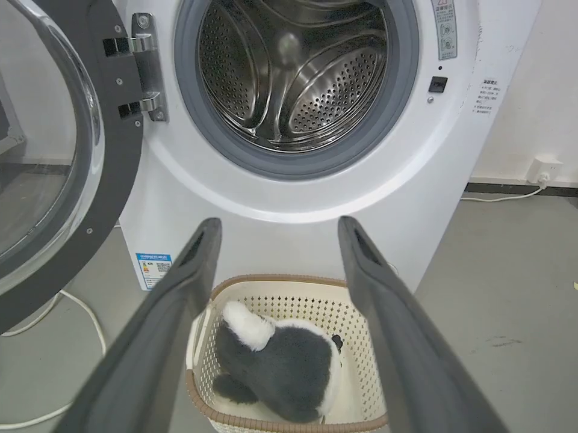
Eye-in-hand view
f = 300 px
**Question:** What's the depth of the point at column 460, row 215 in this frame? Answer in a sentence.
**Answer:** The point at column 460, row 215 is at a depth of 99.3 centimeters.

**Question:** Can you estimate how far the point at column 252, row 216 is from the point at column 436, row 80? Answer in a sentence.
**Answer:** The point at column 436, row 80 and the point at column 252, row 216 are 35.7 centimeters apart.

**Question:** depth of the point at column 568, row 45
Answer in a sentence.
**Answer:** Looking through the camera, the point at column 568, row 45 is about 82.4 centimeters away.

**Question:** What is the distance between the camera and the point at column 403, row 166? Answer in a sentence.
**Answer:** The point at column 403, row 166 lies at roughly 48.5 centimeters from the camera.

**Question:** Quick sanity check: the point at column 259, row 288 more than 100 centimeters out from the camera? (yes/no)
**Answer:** no

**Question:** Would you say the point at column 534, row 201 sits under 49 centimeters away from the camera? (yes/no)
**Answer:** no

